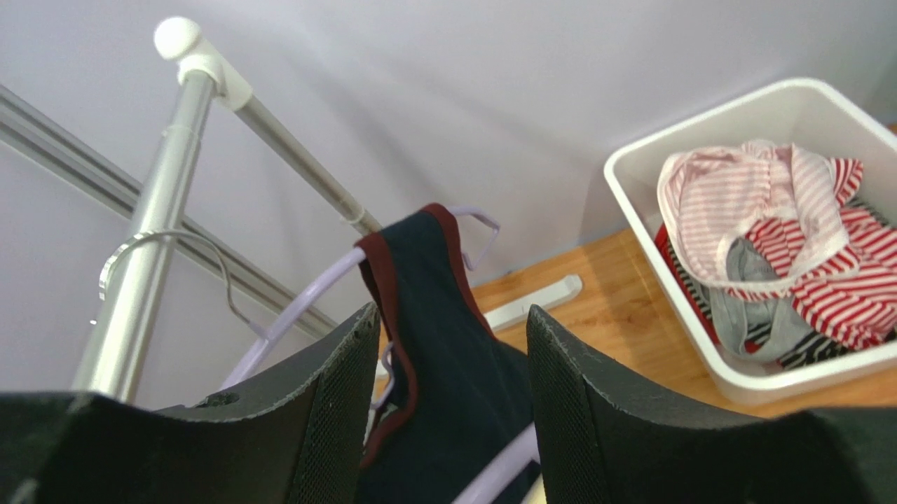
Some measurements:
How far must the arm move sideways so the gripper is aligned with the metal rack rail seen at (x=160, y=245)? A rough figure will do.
137 millimetres to the left.
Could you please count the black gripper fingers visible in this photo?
Two gripper fingers
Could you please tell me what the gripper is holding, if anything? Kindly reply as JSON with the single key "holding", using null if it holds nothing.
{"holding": null}
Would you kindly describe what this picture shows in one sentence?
A black gripper is in front of a dark garment with reddish-brown trim on a lilac hanger, beside a metal rack and a white bin of striped and grey fabric on a wooden-looking surface.
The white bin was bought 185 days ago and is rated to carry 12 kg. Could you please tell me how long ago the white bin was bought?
The white bin was bought 185 days ago.
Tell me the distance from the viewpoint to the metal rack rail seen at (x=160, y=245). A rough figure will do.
211 millimetres.
